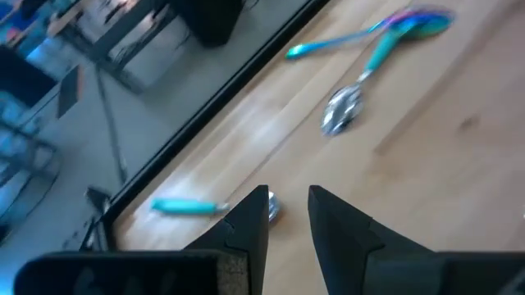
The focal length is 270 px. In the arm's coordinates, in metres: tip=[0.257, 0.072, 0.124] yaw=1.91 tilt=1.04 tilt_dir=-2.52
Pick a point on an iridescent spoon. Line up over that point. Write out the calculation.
Iridescent spoon: pixel (305, 48)
Where the gripper would land: (355, 267)
Error right in the image ~ -0.010 m
Error up in the image ~ 0.290 m
Image right, in the arm's axes = (cos(yaw), sin(yaw)) = (cos(1.91), sin(1.91)) = (-0.333, 0.943)
Image up, in the arm's axes = (-sin(yaw), cos(yaw)) = (-0.943, -0.333)
Move = error right * image right + error up * image up = -0.010 * (-0.333, 0.943) + 0.290 * (-0.943, -0.333) = (-0.270, -0.106) m
Target = tip + move = (0.257, 0.072) + (-0.270, -0.106) = (-0.013, -0.034) m
Distance to move = sqrt((-0.270)**2 + (-0.106)**2) = 0.290 m
Already lined up (within 0.02 m)? 0.290 >= 0.02, so no
